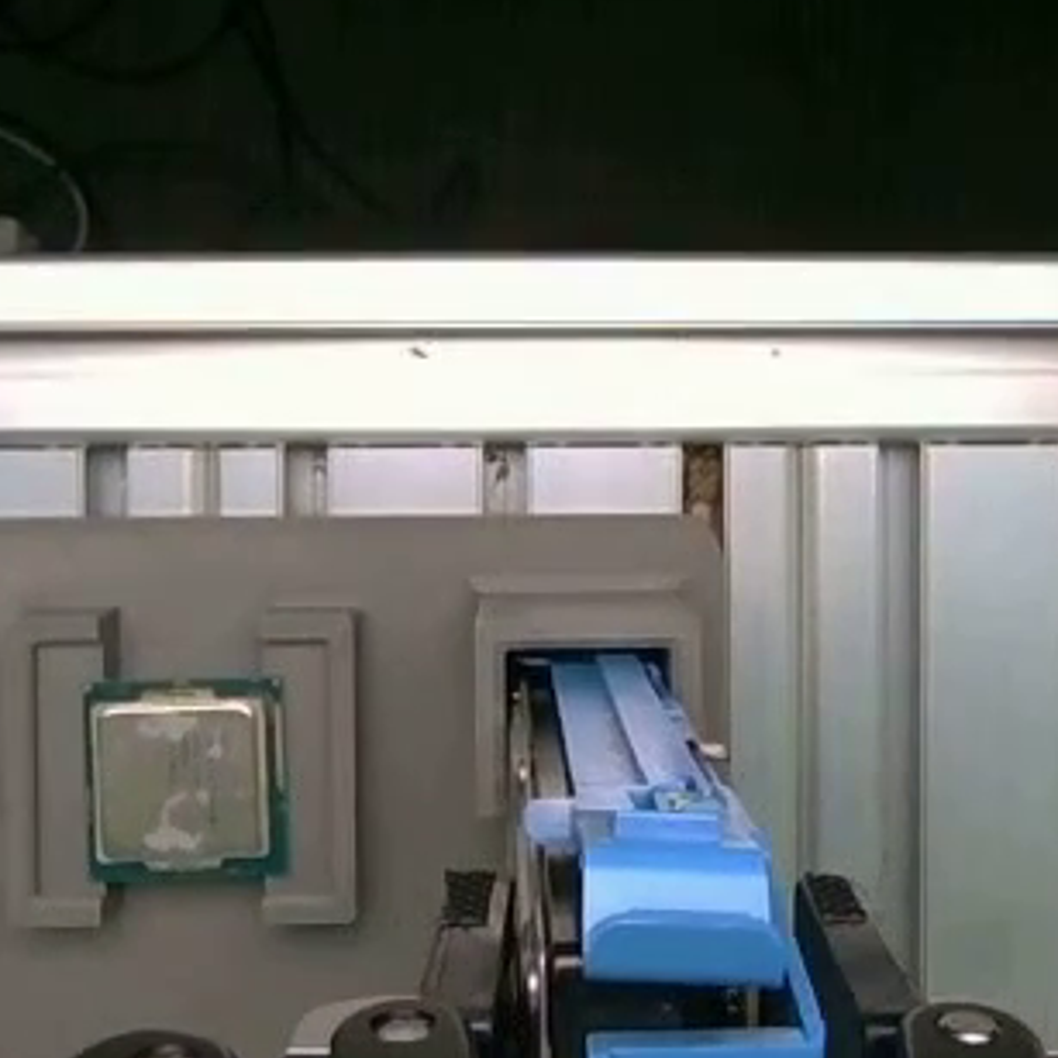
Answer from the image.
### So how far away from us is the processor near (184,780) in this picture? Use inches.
9.9 inches.

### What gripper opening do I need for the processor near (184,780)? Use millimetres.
36 millimetres.

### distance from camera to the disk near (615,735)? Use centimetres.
18.2 centimetres.

